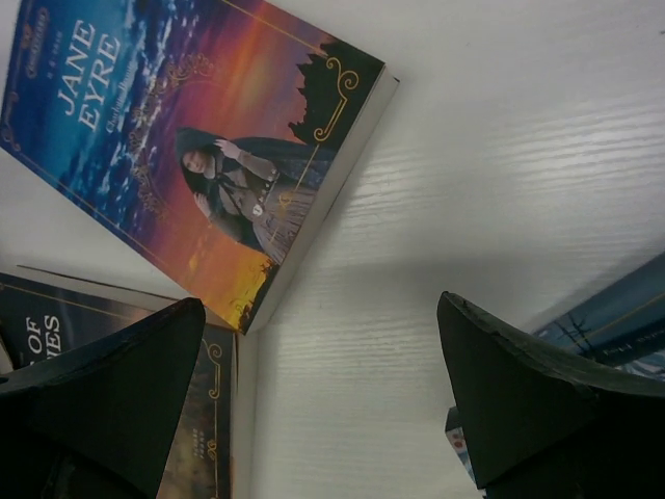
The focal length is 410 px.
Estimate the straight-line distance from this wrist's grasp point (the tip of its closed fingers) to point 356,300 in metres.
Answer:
0.065

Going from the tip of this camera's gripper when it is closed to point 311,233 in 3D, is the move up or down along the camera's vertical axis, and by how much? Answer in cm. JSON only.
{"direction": "up", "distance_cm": 2.9}

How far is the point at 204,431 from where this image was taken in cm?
23.0

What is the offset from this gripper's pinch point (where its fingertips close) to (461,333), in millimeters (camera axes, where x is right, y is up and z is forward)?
(43, -5, -26)

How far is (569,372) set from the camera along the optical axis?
7.7cm

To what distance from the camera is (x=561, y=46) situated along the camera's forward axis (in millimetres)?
167

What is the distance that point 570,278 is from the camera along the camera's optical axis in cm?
17.7

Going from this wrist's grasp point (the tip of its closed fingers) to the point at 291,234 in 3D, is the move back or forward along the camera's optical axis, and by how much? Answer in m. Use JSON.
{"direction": "forward", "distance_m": 0.042}

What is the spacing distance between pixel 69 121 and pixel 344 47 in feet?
0.548

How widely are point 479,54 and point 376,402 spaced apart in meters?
0.174

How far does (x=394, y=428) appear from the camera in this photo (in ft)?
0.701

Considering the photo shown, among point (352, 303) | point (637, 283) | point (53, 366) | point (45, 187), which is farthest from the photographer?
point (45, 187)

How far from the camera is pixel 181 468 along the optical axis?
241mm

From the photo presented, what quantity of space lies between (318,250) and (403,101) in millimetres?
84

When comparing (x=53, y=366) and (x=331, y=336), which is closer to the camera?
(x=53, y=366)

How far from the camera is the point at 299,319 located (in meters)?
0.224

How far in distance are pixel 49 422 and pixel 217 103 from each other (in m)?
0.161

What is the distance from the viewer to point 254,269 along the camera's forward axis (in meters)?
0.201

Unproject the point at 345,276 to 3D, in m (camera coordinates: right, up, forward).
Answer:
(0.006, -0.012, 0.212)

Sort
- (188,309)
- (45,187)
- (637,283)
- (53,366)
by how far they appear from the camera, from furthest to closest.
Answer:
(45,187) > (637,283) > (188,309) > (53,366)

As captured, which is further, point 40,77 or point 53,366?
point 40,77

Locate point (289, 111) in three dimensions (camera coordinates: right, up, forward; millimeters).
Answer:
(-20, 63, 182)

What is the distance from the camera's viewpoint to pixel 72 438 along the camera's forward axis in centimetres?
7.6

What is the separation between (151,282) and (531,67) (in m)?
0.237

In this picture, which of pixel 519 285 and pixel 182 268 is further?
pixel 182 268

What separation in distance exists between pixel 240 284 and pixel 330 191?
2.53 inches

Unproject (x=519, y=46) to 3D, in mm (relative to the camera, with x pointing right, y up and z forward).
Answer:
(78, 87, 172)
